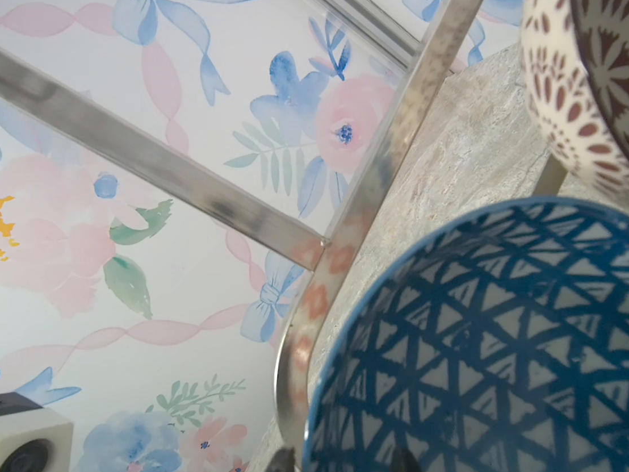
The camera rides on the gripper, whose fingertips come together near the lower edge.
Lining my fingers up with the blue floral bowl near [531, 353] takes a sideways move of 5.9 cm to the right.
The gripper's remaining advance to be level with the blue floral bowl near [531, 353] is 3.5 cm.
